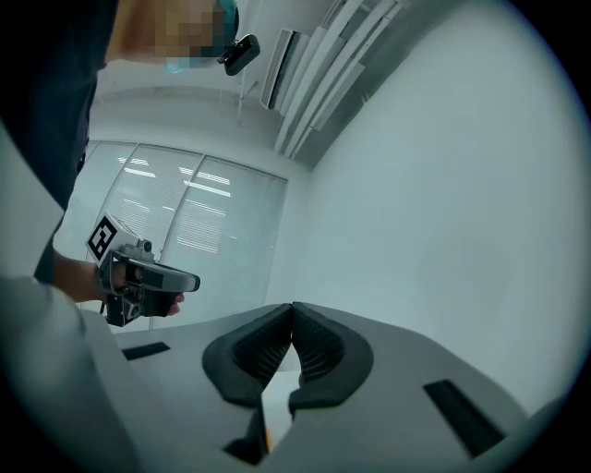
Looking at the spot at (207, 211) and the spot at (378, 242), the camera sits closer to the spot at (378, 242).
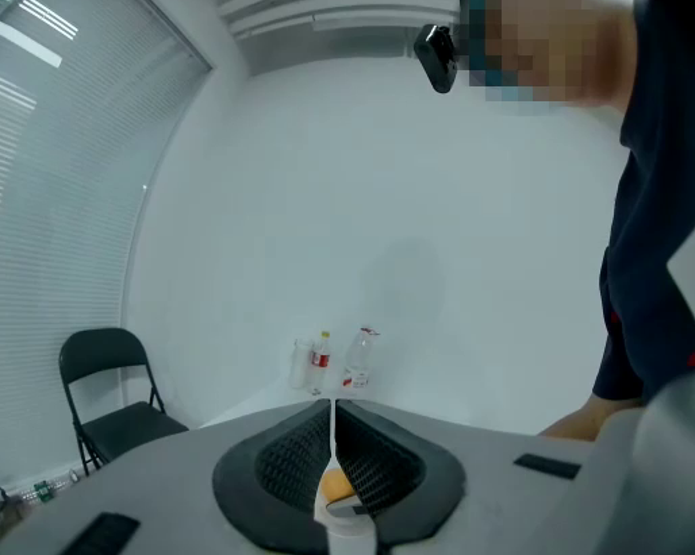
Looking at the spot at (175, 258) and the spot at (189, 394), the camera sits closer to the spot at (189, 394).
